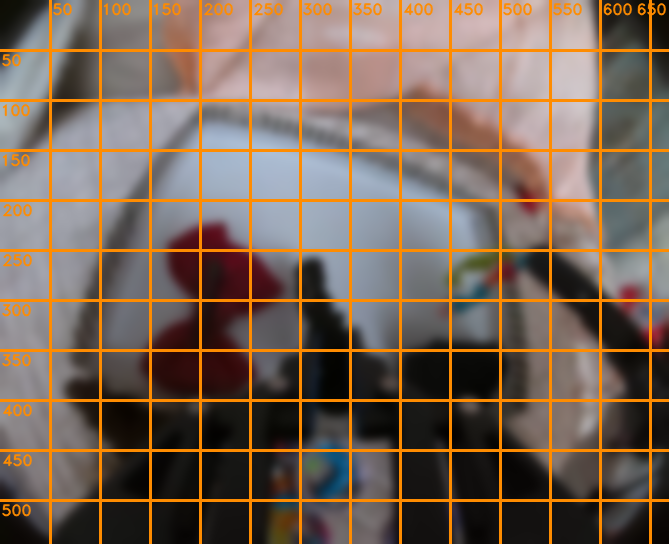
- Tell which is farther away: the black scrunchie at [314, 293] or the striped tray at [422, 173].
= striped tray
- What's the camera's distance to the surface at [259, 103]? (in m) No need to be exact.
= 0.25
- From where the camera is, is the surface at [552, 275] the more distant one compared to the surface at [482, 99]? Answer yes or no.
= No
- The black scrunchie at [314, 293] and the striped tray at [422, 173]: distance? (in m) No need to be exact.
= 0.18
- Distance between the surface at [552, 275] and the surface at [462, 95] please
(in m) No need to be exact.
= 0.28
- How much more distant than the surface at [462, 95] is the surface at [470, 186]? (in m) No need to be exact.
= 0.09
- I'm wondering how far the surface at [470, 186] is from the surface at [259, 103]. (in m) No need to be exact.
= 0.31
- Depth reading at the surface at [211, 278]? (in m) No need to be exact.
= 0.13
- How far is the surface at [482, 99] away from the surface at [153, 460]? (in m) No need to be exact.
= 0.42
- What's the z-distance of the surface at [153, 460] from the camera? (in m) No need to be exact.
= 0.04
